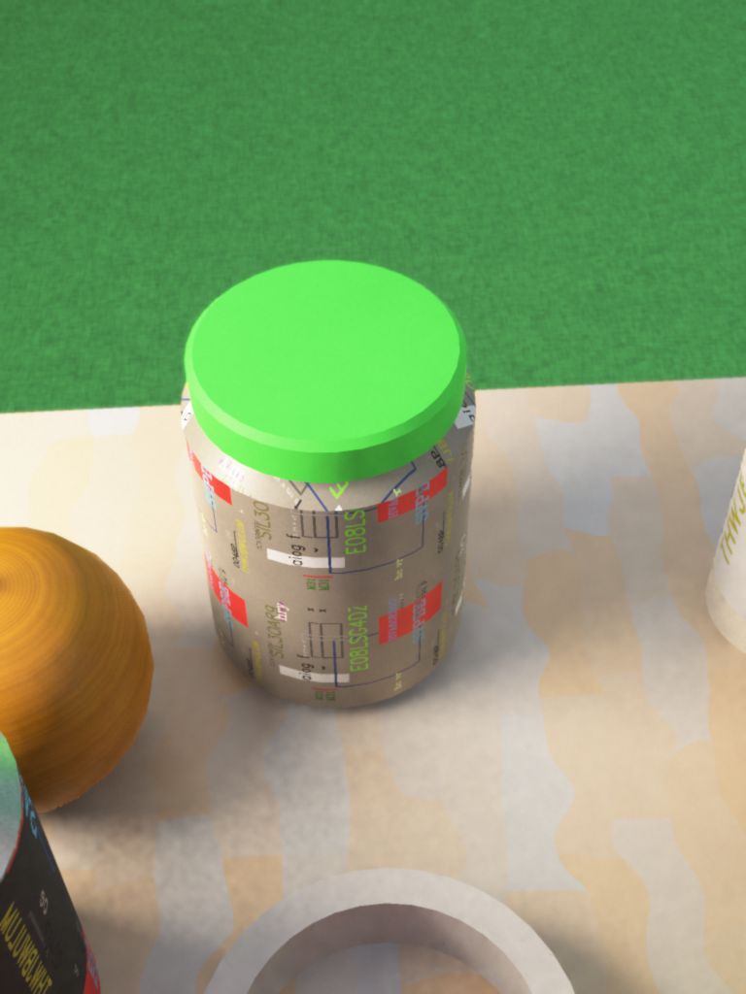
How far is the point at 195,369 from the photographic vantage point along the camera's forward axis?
0.346 meters

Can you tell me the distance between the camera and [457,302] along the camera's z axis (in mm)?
1912

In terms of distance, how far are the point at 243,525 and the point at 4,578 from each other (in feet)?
0.210

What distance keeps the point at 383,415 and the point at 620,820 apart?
0.143 m

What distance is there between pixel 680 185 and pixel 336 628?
1.855 m

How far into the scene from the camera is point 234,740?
40.7cm

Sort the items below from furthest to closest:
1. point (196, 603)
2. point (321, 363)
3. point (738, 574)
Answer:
point (196, 603) > point (738, 574) > point (321, 363)

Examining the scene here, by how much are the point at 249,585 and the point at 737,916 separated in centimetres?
16.1

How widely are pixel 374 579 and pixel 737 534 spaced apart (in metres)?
0.116

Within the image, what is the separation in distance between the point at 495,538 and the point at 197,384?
0.151 metres

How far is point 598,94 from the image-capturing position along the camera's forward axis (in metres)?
2.263

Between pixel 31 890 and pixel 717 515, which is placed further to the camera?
pixel 717 515

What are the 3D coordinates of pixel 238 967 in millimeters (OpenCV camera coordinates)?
(-33, 117, 336)

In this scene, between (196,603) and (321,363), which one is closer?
(321,363)

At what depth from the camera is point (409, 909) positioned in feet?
1.144

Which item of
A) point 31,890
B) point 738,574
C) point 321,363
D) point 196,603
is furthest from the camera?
point 196,603

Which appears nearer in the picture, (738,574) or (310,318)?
(310,318)

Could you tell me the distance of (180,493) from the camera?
474 mm

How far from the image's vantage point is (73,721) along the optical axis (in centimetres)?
34.9

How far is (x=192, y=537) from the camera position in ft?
1.511

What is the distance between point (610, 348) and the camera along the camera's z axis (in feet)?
6.051

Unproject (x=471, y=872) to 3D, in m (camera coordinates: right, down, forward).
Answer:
(0.028, 0.105, 0.378)

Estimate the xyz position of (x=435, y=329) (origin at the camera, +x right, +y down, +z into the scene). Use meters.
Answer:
(0.016, -0.044, 0.355)
